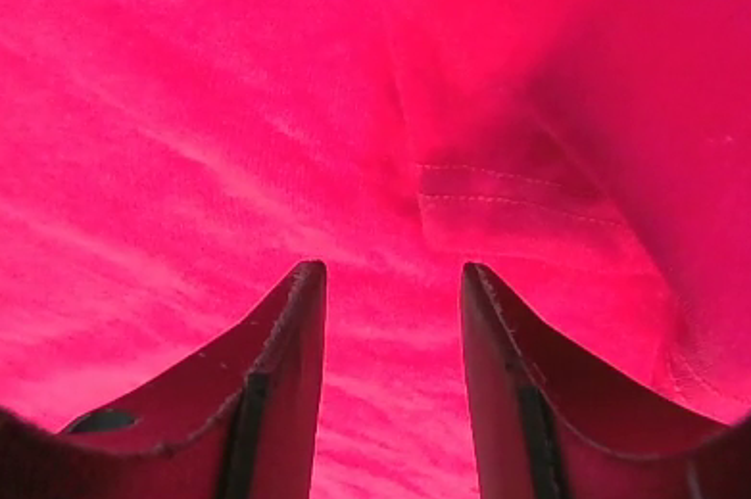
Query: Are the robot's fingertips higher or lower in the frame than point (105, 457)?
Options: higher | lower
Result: higher
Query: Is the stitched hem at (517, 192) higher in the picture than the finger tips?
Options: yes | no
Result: yes
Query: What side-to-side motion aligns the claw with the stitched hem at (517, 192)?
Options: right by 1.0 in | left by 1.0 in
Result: right by 1.0 in
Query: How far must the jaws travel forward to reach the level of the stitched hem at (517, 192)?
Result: 0.7 in.
